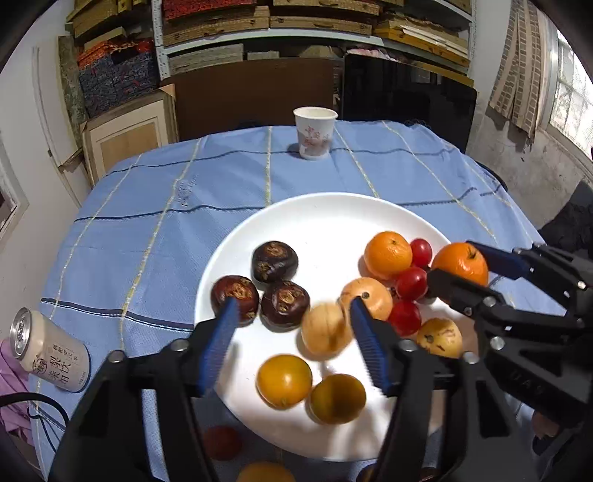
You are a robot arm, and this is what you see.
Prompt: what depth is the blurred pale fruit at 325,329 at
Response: 14.6 centimetres

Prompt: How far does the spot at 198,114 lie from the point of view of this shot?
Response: 95.2 centimetres

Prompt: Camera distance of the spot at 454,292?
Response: 10.2 centimetres

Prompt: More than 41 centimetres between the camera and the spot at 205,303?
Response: no

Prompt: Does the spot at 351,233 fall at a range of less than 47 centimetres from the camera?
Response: yes

